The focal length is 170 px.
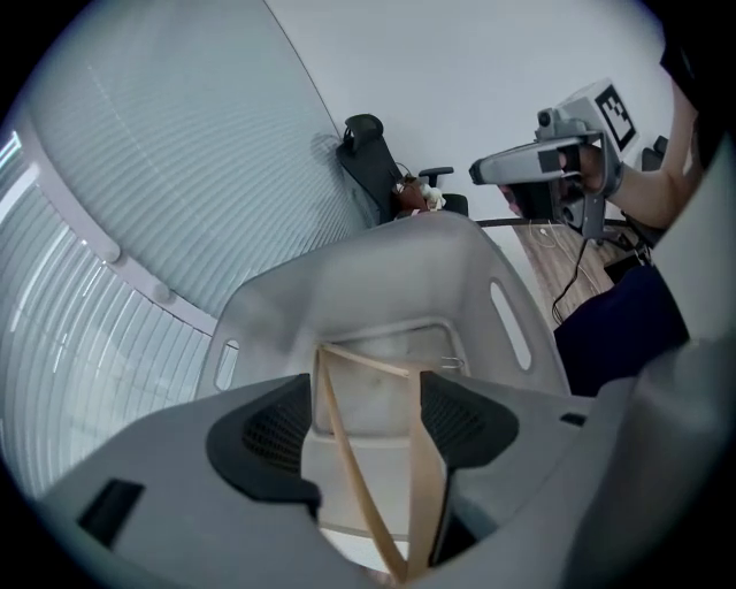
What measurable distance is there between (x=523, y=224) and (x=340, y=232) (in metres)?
1.656

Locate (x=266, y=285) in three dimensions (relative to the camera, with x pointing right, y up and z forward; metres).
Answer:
(-0.162, 0.010, 0.256)

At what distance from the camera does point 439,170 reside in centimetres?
97.2

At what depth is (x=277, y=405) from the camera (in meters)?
0.057

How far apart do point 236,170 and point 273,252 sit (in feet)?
0.762

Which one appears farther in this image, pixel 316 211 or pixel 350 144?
pixel 350 144

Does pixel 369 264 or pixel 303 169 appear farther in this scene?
pixel 303 169

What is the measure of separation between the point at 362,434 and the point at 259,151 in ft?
2.375

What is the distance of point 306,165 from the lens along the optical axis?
21.85 inches

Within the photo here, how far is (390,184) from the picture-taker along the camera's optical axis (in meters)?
0.976

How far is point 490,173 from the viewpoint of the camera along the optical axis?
0.360 ft

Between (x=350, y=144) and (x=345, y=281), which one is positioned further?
(x=350, y=144)

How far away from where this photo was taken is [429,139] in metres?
0.876

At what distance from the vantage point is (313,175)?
59.8 cm

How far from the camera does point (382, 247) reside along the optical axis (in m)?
0.206

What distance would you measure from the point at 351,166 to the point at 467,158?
84.9 cm

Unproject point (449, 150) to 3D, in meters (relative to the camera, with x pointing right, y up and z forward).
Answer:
(0.551, 0.956, 0.910)
